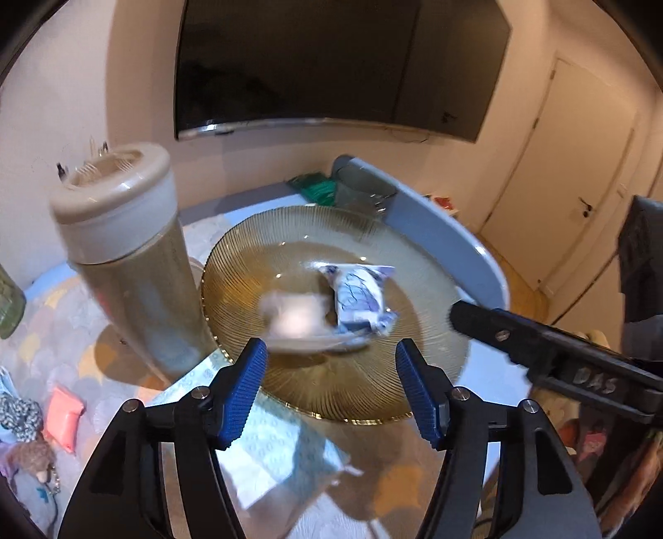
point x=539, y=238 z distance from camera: 163.3 cm
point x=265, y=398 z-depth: 15.9 cm
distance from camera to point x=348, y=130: 50.1 cm
